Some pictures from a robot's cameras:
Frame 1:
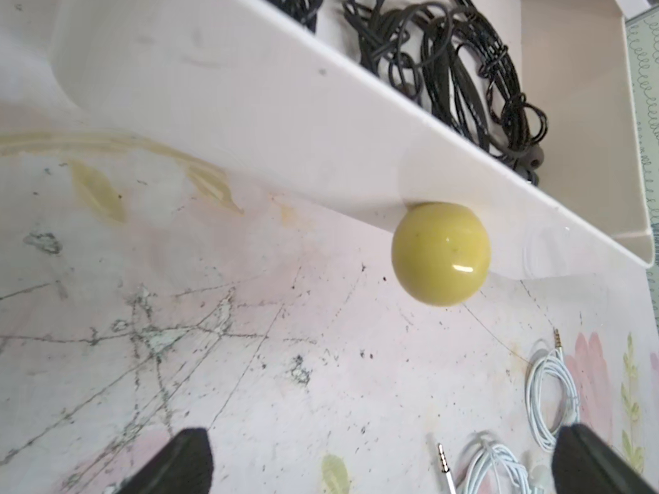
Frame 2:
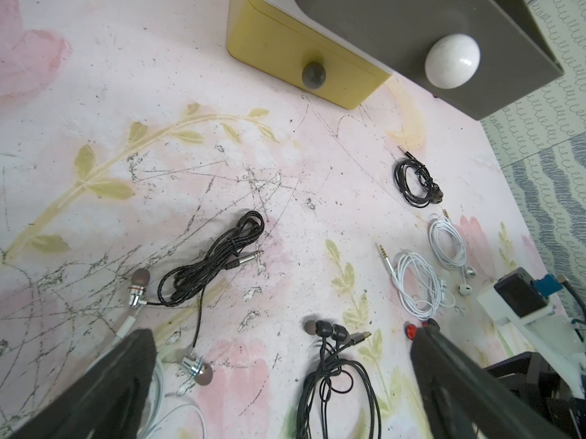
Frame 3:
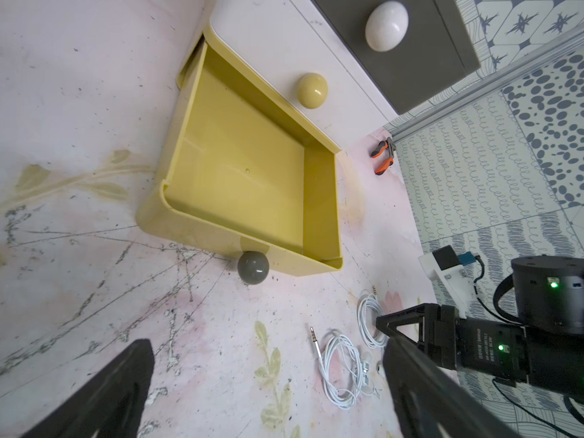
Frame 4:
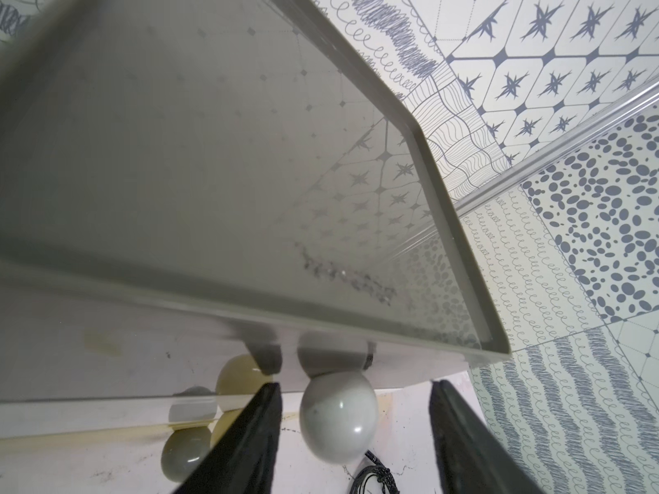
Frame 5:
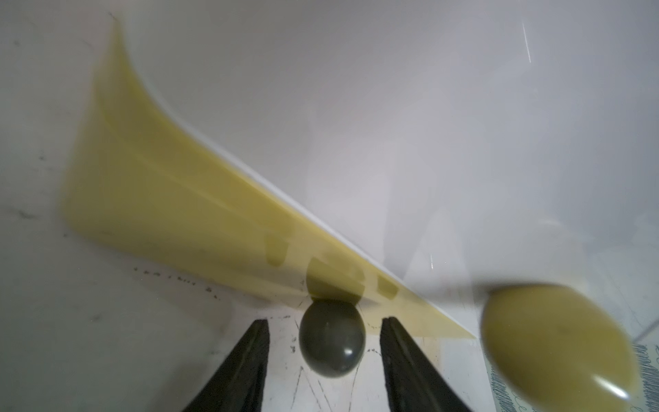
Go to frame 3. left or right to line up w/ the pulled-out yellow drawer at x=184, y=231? Left
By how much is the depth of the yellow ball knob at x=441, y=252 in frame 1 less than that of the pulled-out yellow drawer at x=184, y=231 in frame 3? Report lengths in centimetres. 7.4 cm
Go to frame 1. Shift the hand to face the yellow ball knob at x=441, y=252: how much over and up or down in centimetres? Right by 1.6 cm; up by 2.8 cm
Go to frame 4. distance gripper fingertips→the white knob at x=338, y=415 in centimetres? Approximately 0.8 cm
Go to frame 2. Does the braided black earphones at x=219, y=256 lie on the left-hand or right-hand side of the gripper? Left
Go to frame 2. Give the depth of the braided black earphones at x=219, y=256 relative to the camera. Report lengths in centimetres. Approximately 21.2 cm
